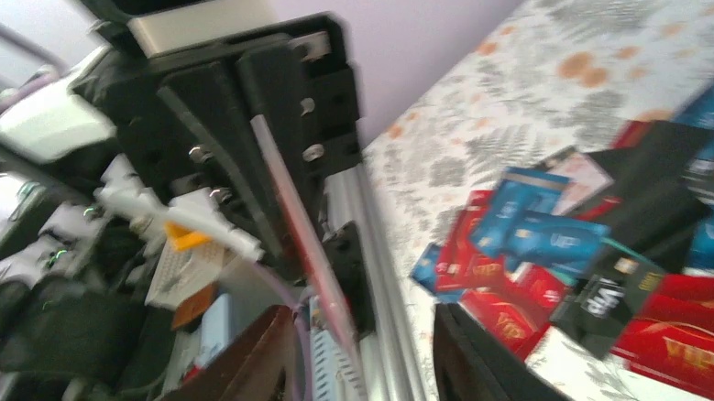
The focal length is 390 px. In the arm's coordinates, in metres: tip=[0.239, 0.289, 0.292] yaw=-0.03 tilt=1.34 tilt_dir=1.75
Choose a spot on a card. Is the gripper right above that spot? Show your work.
Card: at (296, 210)
Spot straight below the gripper: below the image
Offset right in the image ≈ -0.008 m
Offset up in the image ≈ 0.028 m
Image right, in the arm's axes = (cos(yaw), sin(yaw)) = (cos(-0.03), sin(-0.03)) = (1.000, -0.030)
Image up, in the arm's axes = (-sin(yaw), cos(yaw)) = (0.030, 1.000)
Move = offset right × image right + offset up × image up = -0.008 × (1.000, -0.030) + 0.028 × (0.030, 1.000) = (-0.007, 0.028) m
Target = tip + move = (0.239, 0.289) + (-0.007, 0.028) = (0.232, 0.317) m
Length of the move = √((-0.007)² + 0.028²) = 0.029 m
Lined up (within 0.02 m)? 0.029 ≥ 0.02, so no
